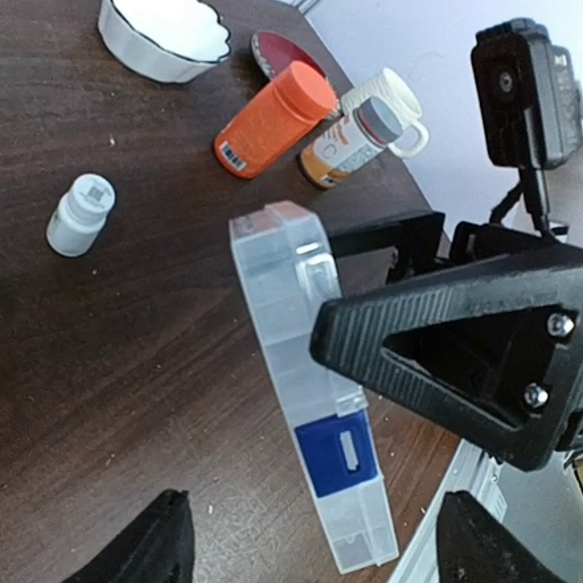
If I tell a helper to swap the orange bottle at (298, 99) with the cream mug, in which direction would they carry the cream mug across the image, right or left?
left
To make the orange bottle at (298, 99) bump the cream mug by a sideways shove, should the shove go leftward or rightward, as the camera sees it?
rightward
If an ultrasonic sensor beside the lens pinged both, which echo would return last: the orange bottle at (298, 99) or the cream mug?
the cream mug
